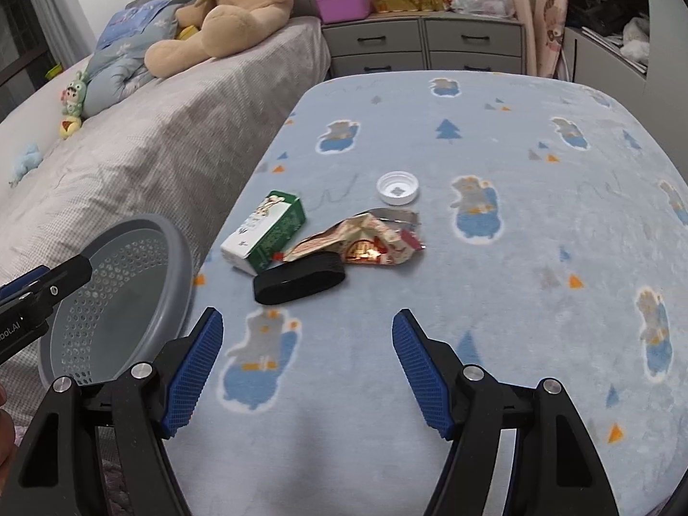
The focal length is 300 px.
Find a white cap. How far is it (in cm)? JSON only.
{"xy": [397, 187], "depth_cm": 28.7}
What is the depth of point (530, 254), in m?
0.195
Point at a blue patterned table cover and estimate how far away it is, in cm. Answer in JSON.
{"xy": [555, 265], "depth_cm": 18.0}
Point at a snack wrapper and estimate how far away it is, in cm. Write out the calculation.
Position in the image: (362, 239)
Endpoints: (353, 263), (354, 215)
Size in pixels = √((354 - 353)² + (263 - 215)²) = 48 px
Real size ≈ 3.8 cm
Distance from the camera = focal length · real size / size in pixels = 300 · 3.8 / 48 = 23.8 cm
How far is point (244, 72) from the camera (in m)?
0.737
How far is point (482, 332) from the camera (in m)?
0.172
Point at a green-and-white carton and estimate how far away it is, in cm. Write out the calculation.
Position in the image: (269, 228)
Endpoints: (249, 216), (282, 248)
Size in pixels = √((282 - 249)² + (248 - 216)²) = 46 px
Real size ≈ 4.2 cm
Distance from the camera = focal length · real size / size in pixels = 300 · 4.2 / 46 = 27.4 cm
